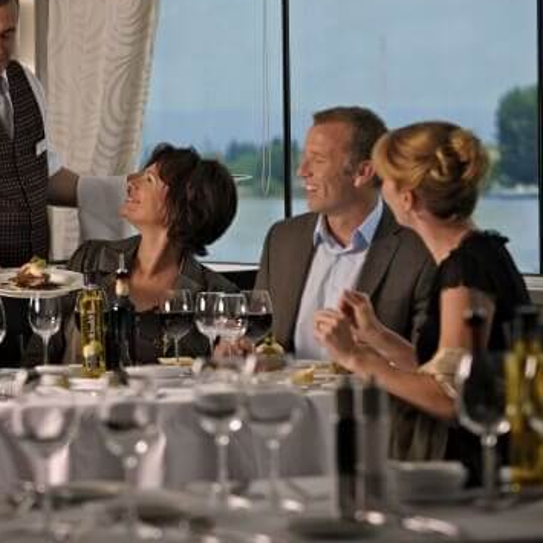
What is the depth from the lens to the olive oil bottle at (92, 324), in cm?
459.8
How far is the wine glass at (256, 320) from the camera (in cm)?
432.8
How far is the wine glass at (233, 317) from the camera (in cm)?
432.0
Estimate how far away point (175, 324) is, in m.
4.426
